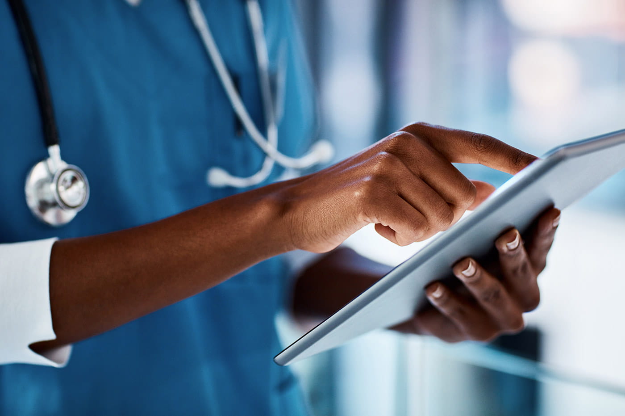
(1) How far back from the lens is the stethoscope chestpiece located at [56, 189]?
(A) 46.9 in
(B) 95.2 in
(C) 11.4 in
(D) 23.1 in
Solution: (D) 23.1 in
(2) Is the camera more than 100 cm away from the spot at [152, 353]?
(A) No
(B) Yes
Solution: (A) No
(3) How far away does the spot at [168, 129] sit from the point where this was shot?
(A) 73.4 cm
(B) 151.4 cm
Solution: (A) 73.4 cm
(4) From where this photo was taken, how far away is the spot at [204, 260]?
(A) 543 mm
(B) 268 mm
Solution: (A) 543 mm
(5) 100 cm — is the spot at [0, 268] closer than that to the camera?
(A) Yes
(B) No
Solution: (A) Yes
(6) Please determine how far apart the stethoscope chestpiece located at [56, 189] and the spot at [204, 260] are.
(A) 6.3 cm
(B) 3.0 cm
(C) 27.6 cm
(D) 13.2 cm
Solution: (D) 13.2 cm
